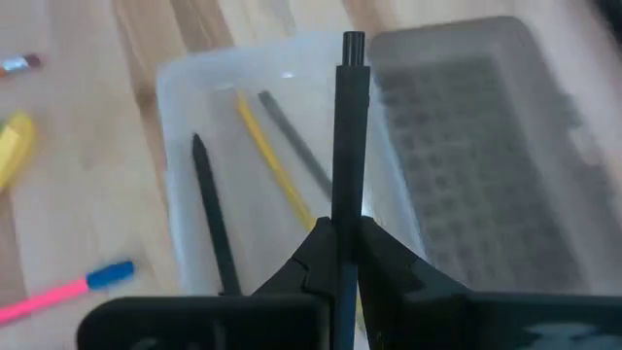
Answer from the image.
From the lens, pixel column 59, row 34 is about 22.5 centimeters away.
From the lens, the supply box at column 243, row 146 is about 21.6 centimeters away.
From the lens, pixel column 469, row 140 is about 23.3 centimeters away.
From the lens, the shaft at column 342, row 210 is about 9.4 centimeters away.
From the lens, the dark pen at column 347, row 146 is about 9.0 centimeters away.
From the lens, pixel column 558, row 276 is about 21.6 centimeters away.
